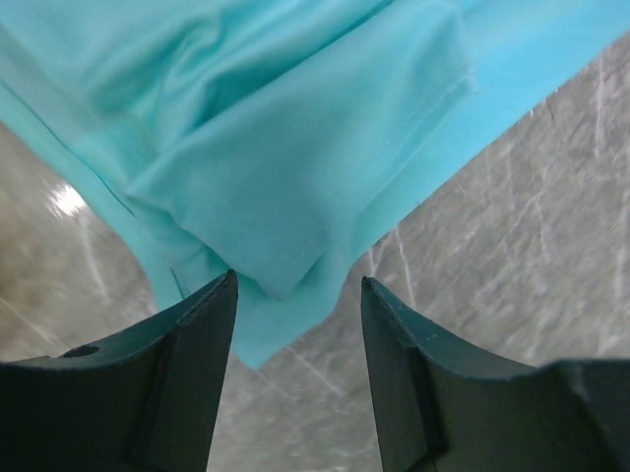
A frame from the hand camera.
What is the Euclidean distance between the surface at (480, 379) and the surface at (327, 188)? 14.4 centimeters
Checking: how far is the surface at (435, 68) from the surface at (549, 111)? 11.3 centimeters
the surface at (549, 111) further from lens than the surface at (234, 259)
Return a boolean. True
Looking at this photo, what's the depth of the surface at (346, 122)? 17.9 centimeters
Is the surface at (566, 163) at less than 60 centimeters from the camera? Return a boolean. True
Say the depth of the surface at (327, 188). 18.1 centimeters
